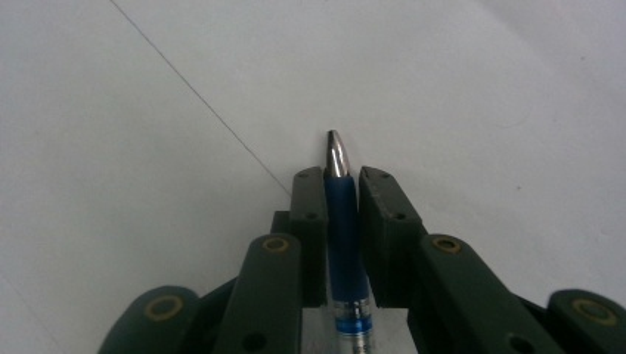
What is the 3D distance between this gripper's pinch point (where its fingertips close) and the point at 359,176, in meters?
0.017

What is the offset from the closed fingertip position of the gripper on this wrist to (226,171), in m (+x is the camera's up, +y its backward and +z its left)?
(0.008, -0.001, 0.039)

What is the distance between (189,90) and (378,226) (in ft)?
0.277

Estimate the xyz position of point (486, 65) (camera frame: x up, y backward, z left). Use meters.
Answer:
(0.040, -0.116, -0.063)

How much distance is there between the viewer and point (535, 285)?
0.357ft

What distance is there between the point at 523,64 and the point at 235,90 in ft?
0.345

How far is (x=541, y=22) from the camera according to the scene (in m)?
0.117

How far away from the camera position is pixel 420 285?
69mm

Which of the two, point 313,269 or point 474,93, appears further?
point 474,93

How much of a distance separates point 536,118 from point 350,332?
0.098 metres

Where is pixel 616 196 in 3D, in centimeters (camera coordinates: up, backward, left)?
(-0.7, -11.1, -10.6)

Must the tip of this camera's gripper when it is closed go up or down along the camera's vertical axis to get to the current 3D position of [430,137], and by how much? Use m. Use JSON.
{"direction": "up", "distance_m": 0.020}

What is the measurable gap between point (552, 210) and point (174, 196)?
132 mm

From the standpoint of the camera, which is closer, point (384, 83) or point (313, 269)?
point (313, 269)

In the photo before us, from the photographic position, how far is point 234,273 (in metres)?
0.110

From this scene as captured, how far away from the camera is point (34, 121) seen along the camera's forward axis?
11.6 centimetres

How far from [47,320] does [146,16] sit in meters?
0.114

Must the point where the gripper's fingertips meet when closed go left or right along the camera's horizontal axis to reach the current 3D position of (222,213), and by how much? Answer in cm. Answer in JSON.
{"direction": "left", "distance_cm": 4.0}

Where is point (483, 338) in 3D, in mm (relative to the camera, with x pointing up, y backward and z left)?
(-24, -46, -25)

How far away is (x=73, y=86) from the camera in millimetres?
117

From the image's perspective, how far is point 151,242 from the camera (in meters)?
0.111

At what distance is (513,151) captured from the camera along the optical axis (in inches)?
4.45

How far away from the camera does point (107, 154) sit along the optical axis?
11.5 cm

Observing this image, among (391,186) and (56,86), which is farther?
(56,86)

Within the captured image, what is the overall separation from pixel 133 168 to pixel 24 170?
4.0 centimetres
